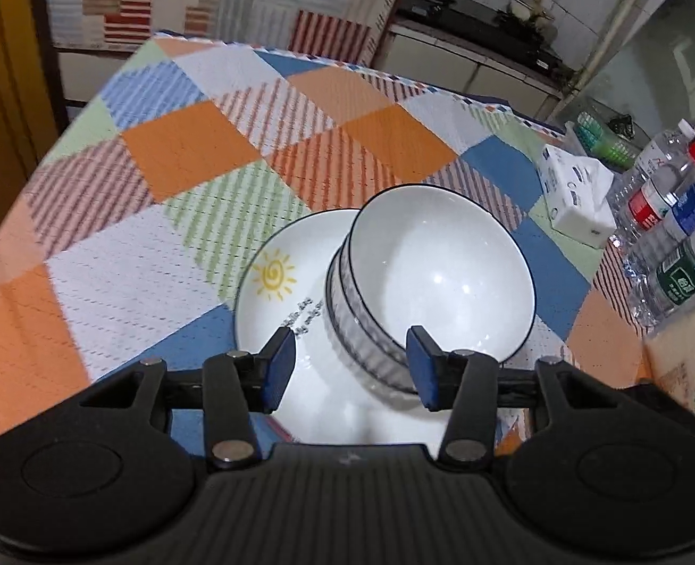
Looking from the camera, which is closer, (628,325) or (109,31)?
(628,325)

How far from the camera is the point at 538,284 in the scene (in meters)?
0.410

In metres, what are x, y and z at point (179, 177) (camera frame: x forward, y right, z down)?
(0.355, -0.165, -0.100)

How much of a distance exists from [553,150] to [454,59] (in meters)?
0.906

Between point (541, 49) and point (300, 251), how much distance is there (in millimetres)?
1482

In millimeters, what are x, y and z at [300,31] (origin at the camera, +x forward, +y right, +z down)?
(1106, -154, -814)

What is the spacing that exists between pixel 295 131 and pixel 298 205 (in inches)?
4.60

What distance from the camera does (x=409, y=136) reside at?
1.615 ft

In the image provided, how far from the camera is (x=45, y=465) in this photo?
4.8cm

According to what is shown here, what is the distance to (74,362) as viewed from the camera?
0.240 metres

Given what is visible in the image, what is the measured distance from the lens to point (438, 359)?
0.113 metres

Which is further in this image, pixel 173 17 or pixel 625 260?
pixel 173 17

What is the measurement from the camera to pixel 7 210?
43.9cm

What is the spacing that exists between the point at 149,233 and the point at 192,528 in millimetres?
319

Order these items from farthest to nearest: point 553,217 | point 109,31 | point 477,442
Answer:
point 109,31 → point 553,217 → point 477,442

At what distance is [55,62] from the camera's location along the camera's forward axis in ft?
1.353

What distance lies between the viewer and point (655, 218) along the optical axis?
16.99 inches

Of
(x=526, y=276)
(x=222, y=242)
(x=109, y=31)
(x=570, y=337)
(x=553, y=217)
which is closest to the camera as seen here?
(x=526, y=276)

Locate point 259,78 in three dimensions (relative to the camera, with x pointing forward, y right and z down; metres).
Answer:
(0.475, -0.120, -0.272)

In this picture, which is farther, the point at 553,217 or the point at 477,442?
the point at 553,217

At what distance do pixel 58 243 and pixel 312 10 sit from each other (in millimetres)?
1134

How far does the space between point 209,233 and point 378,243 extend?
16.8cm

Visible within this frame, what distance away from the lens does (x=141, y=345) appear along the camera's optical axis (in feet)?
0.872
